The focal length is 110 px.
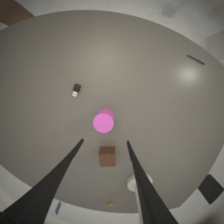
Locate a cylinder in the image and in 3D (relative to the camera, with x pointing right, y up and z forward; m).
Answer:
(104,121), at (-0.017, -0.018, 0.215)

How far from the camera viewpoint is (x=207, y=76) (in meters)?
0.23

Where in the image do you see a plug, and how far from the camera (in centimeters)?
(76, 89), 24.8 centimeters

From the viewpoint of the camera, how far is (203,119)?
26.4cm

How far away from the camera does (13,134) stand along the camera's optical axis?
292 mm

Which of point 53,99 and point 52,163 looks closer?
point 53,99

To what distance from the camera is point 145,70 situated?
0.795ft

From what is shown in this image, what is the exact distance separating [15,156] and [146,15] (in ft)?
6.17

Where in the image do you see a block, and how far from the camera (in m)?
(107, 156), 0.245 m

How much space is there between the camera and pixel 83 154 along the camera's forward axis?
293 millimetres

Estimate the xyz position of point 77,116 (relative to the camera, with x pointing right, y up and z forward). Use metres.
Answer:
(-0.091, -0.012, 0.269)

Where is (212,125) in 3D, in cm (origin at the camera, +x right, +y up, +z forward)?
(37.7, -5.1, 26.8)

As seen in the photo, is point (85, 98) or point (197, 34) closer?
point (85, 98)

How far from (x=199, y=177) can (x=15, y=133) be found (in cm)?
85.1

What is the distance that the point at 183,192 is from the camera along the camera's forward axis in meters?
0.34

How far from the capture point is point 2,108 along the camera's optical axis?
0.27 meters

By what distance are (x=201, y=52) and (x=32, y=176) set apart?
2.791 feet

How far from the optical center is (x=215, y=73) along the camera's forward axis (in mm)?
229

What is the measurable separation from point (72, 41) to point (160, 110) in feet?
1.00

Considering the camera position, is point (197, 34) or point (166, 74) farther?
point (197, 34)
